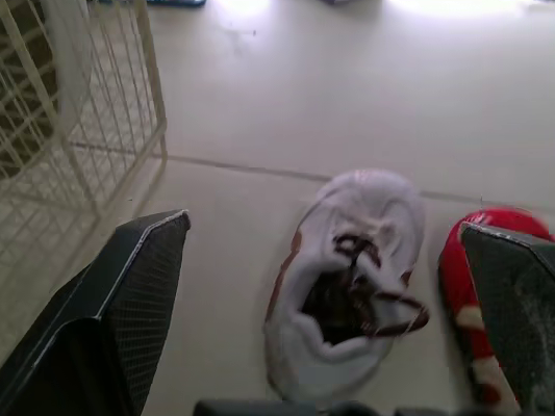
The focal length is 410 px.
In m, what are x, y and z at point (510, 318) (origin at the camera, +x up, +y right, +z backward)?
(-0.021, 0.045, -0.076)

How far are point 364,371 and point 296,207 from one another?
12.5cm

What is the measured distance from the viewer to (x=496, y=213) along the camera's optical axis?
28.1cm

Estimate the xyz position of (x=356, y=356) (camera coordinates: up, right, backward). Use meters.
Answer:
(-0.078, 0.042, -0.212)

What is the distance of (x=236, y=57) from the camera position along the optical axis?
436 millimetres

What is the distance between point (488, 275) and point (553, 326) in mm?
21

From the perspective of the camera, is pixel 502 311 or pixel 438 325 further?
pixel 438 325

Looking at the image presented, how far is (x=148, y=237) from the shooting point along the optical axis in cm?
7.6

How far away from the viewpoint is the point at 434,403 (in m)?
0.209

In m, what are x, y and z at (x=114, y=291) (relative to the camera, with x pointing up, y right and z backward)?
(-0.013, -0.025, -0.062)

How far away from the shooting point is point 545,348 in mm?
66

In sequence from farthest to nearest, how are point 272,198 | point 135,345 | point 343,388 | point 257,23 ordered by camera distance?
point 257,23 → point 272,198 → point 343,388 → point 135,345

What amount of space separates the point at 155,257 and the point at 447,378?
0.200m

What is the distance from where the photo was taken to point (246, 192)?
1.008 feet

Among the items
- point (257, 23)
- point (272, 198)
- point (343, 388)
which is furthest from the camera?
point (257, 23)

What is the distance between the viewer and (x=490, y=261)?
0.280 ft

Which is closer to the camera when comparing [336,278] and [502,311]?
[502,311]

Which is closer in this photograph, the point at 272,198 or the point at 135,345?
the point at 135,345

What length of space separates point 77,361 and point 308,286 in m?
0.170

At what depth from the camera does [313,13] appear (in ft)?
1.690

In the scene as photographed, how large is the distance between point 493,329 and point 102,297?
75 mm

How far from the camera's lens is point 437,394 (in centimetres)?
21.2

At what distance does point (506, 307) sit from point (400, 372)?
0.516 feet
